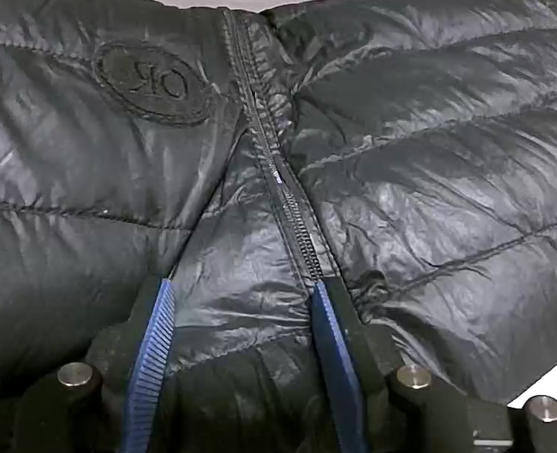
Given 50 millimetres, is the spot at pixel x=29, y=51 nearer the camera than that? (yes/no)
no
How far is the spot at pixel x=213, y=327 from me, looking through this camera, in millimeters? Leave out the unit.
114
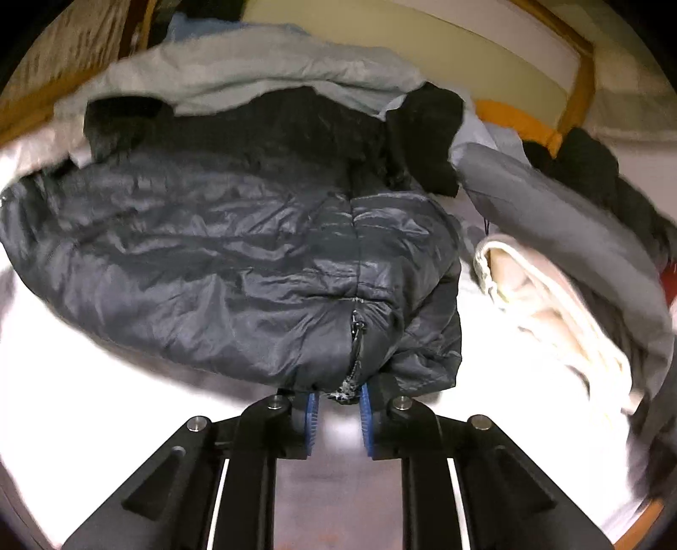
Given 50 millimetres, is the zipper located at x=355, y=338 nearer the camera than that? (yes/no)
no
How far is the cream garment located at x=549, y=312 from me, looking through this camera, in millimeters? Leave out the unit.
199
